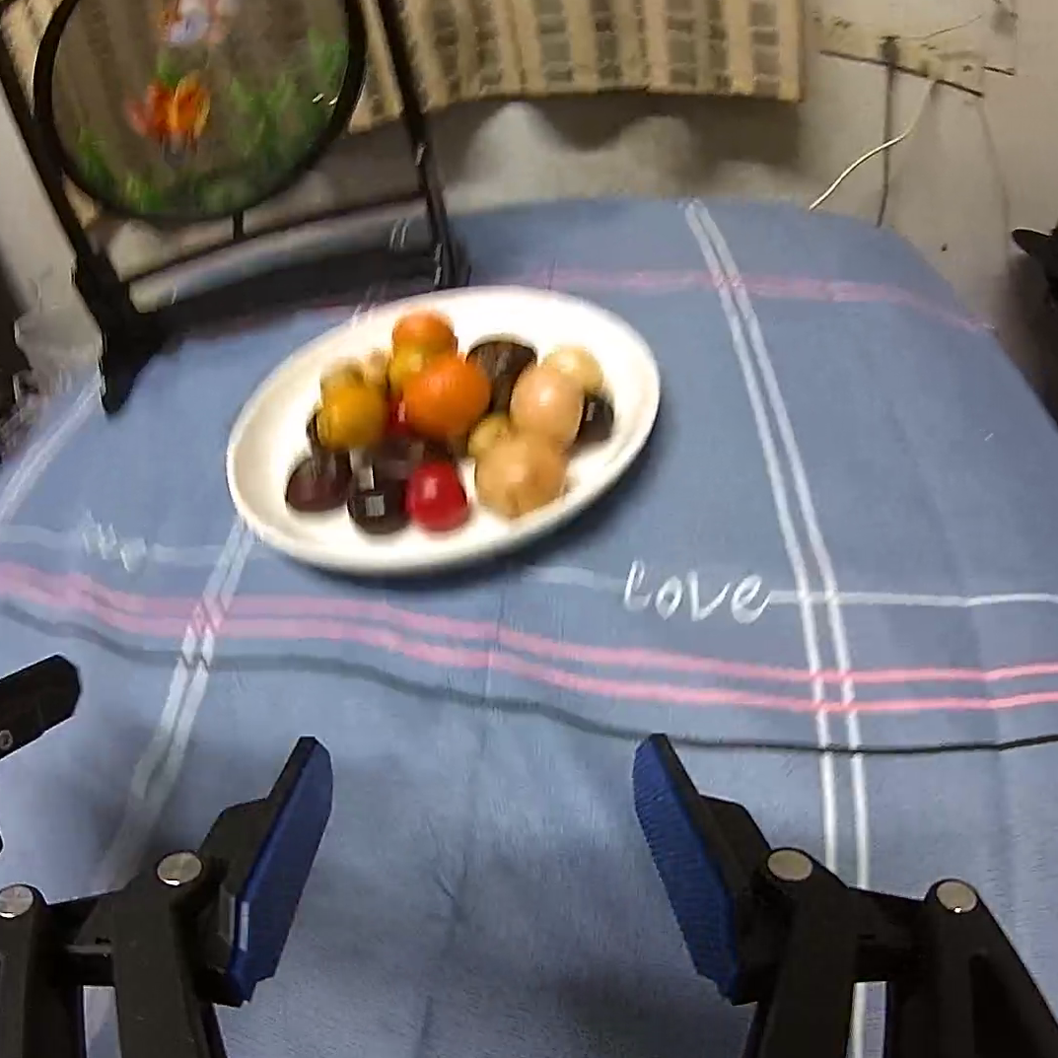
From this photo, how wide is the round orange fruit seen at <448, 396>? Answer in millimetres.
40
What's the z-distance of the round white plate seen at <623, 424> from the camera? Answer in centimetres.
31.2
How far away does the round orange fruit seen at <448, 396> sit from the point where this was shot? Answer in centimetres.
29.5
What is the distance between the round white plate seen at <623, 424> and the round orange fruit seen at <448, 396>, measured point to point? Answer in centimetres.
9.5
